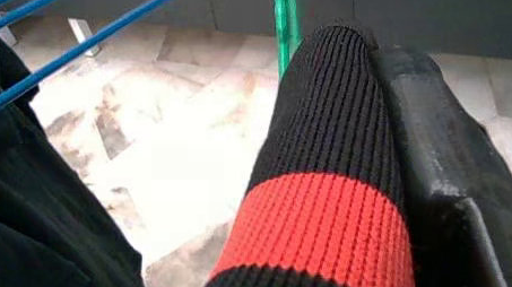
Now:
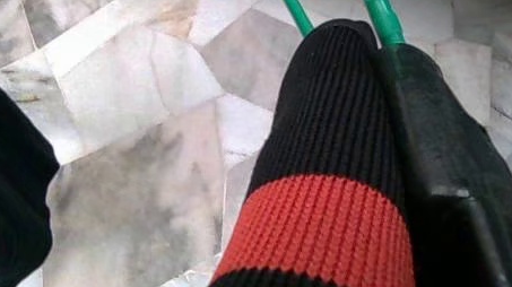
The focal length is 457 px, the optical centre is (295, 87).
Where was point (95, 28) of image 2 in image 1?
[160, 138]
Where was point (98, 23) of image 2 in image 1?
[162, 132]
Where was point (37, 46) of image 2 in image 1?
[110, 159]
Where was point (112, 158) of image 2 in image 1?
[183, 260]
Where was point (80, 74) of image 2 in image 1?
[149, 181]
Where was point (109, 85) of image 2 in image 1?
[175, 189]
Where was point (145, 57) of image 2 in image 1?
[206, 160]
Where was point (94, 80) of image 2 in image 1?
[162, 186]
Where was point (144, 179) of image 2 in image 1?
hidden
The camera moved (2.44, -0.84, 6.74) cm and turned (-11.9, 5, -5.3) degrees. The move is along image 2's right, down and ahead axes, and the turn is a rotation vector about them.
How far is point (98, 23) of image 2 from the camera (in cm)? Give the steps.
Same point in image 1: (162, 132)
Lens distortion: small
With the camera's turn undone = (162, 132) rotated by (11.9, -5, 5.3) degrees = (118, 22)
Disparity in x = 118 - 98 = 20 px
Pixels from centre = 118 - 295 = -177 px
Depth = (focal length * move right - pixels from centre * move ahead) / disparity = (457 * 2.44 - (-177) * 6.74) / 20 = (1115.08 - (-1192.98)) / 20 = 2308.06 / 20 = 115.4 cm
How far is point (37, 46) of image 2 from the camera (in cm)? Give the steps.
Same point in image 1: (110, 159)
Lens distortion: small
With the camera's turn undone = (110, 159) rotated by (11.9, -5, 5.3) degrees = (62, 45)
Disparity in x = 62 - 37 = 25 px
Pixels from centre = 62 - 295 = -233 px
Depth = (focal length * move right - pixels from centre * move ahead) / disparity = (457 * 2.44 - (-233) * 6.74) / 25 = (1115.08 - (-1570.42)) / 25 = 2685.5 / 25 = 107.4 cm
